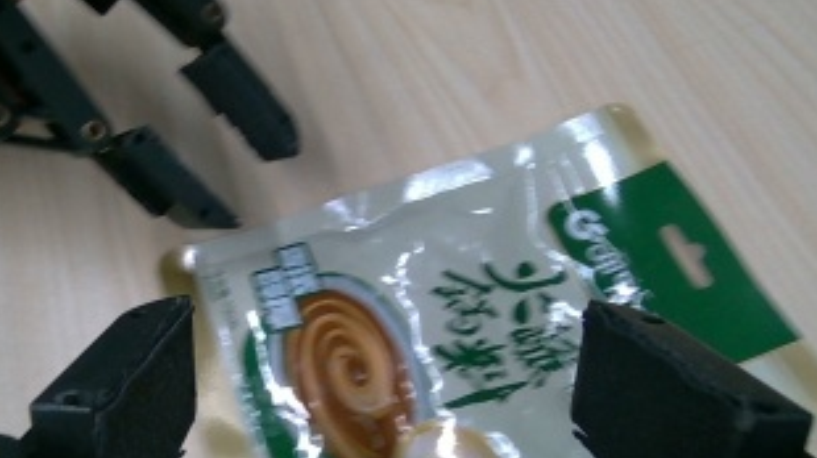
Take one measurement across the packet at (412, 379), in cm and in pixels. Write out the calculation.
Physical span ~ 19.1 cm
Endpoints: (214, 447), (741, 269)
Span in pixels = sqrt((741 - 214)**2 + (447 - 269)**2) = 556 px
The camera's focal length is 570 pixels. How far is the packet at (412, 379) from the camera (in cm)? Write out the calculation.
Depth = focal length * physical span / span in pixels = 570 * 19.1 / 556 = 19.6 cm
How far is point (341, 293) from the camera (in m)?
0.201
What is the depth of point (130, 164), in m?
0.156
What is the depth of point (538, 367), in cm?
18.8
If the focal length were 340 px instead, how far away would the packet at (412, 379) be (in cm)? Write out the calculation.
Depth = focal length * physical span / span in pixels = 340 * 19.1 / 556 = 11.7 cm
